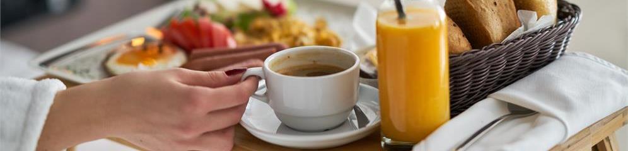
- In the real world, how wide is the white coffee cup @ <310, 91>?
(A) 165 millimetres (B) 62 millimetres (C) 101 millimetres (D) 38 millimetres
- C
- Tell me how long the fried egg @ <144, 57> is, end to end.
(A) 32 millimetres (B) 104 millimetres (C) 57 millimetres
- B
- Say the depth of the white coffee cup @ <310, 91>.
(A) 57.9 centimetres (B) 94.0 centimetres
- B
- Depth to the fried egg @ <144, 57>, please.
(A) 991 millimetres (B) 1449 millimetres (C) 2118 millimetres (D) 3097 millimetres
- B
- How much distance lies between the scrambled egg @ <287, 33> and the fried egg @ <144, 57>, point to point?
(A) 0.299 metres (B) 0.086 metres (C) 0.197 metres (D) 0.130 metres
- C
